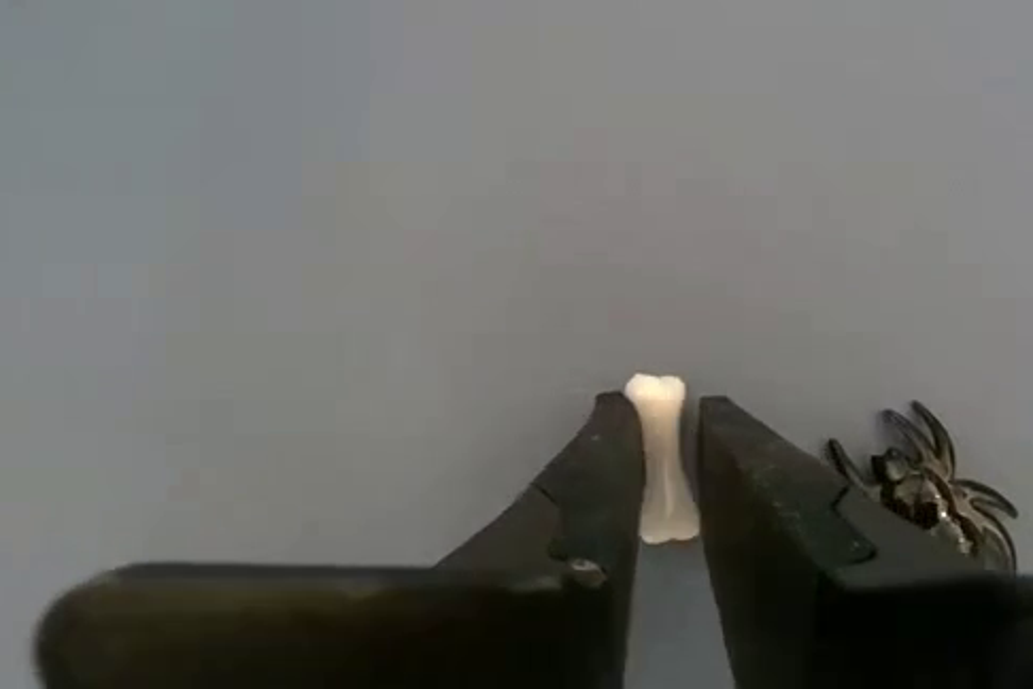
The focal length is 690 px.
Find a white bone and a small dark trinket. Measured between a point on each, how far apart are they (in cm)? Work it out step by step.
White bone: pixel (670, 522), depth: about 9.3 cm
Small dark trinket: pixel (953, 507), depth: about 9.1 cm
Gap across the image: about 3.7 cm
Depth gap = 9.3 - 9.1 = 0.2 cm
Total distance = sqrt(gap across the image^2 + depth gap^2) = sqrt(3.7^2 + 0.2^2) = 3.7 cm
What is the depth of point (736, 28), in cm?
11.1
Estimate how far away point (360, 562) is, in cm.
9.6
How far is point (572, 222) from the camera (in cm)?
10.5
